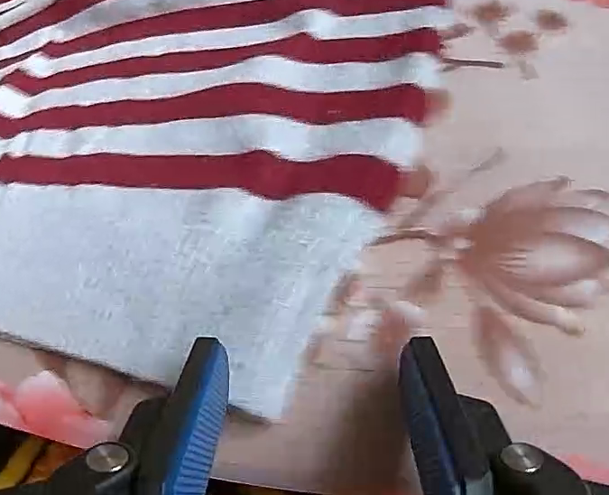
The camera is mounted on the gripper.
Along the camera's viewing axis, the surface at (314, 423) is 5.0 inches out.
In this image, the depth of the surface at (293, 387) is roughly 5.2 inches.
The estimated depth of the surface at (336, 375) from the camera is 5.2 inches.
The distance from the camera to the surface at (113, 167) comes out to 7.5 inches.
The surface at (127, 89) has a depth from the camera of 8.5 inches.
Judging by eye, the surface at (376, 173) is 6.3 inches from the camera.
